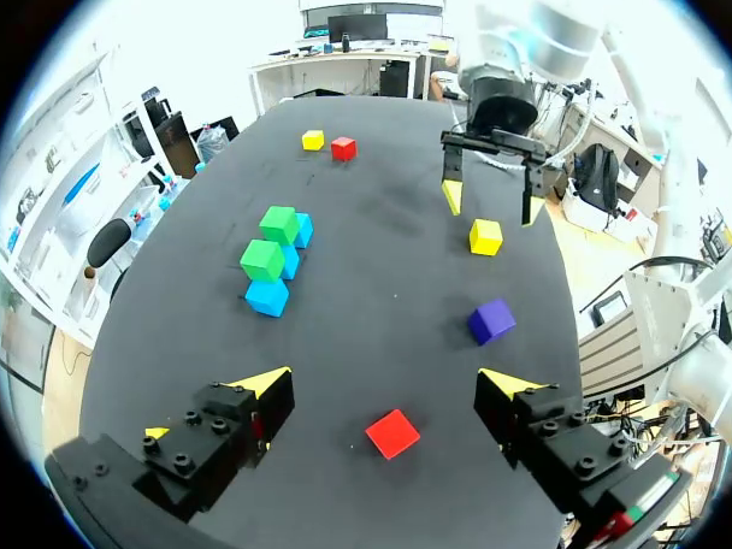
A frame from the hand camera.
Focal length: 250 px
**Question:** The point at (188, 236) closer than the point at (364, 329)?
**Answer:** No.

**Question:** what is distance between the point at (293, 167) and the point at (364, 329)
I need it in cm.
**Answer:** 31.6 cm.

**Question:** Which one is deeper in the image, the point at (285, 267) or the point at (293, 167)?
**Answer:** The point at (293, 167).

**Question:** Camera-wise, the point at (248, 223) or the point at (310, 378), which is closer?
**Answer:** The point at (310, 378).

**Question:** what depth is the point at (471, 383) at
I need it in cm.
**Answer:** 20.2 cm.

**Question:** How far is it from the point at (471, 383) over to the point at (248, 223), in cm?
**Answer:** 34.1 cm.

